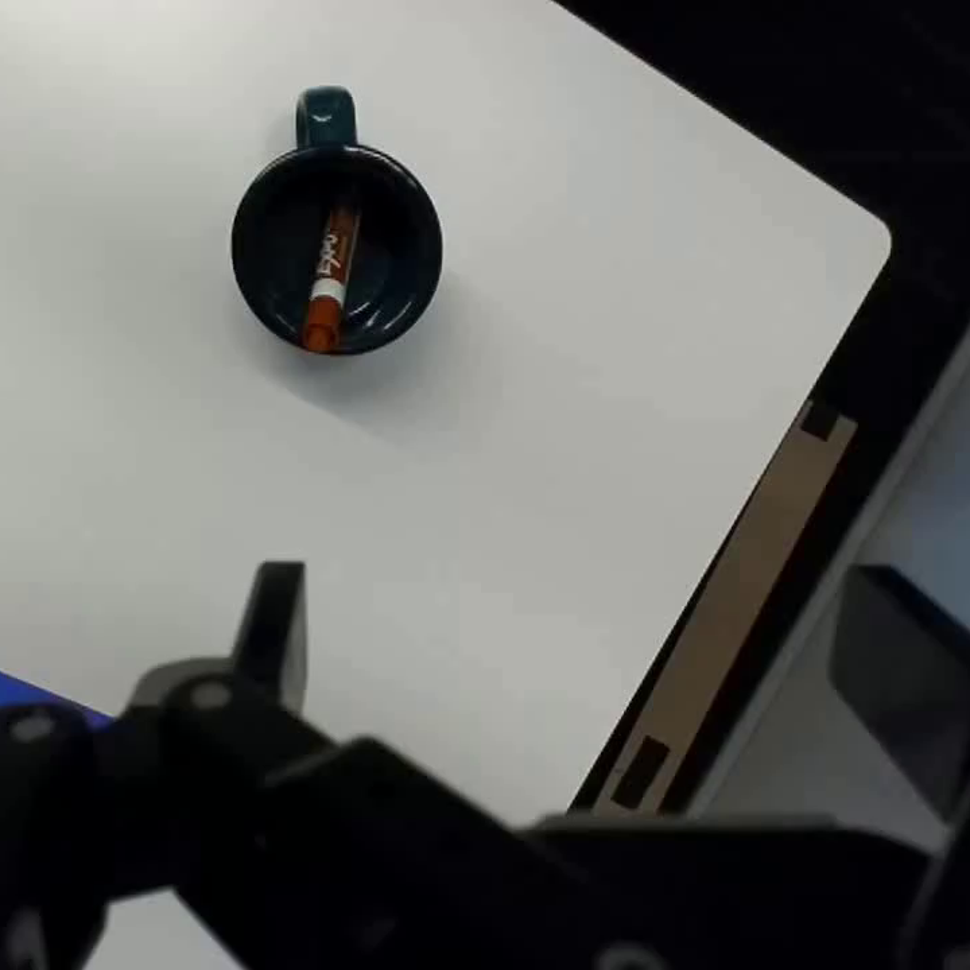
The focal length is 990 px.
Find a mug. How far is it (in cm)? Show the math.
Location: (334, 170)
Edge pixels: (254, 180), (437, 285)
Size in pixels = √((437 - 254)² + (285 - 180)²) = 211 px
Real size ≈ 10.3 cm
Distance from the camera = focal length · real size / size in pixels = 990 · 10.3 / 211 = 48.3 cm
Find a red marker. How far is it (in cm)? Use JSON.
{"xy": [322, 325], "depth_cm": 47.4}
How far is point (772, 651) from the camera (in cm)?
160.6
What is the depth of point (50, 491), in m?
0.576
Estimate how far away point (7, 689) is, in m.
0.595
